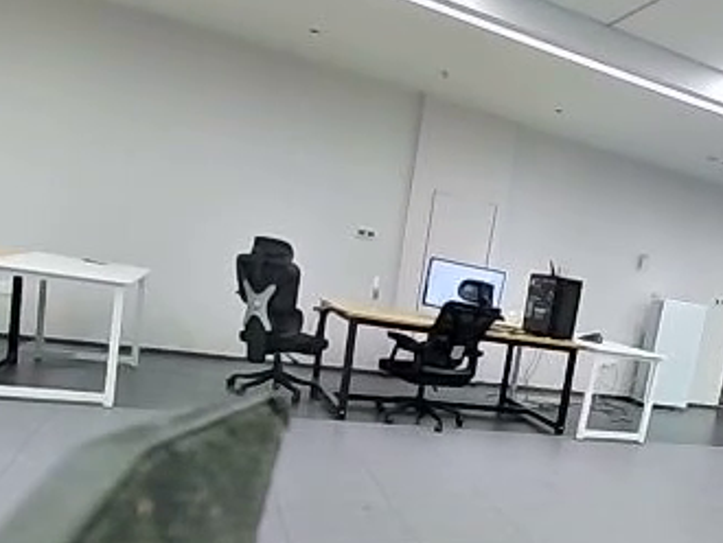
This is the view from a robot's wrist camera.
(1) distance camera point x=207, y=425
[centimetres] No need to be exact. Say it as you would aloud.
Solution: eight centimetres
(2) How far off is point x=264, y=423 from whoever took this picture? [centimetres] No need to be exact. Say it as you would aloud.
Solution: nine centimetres
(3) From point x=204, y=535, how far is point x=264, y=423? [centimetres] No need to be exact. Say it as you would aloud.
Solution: two centimetres
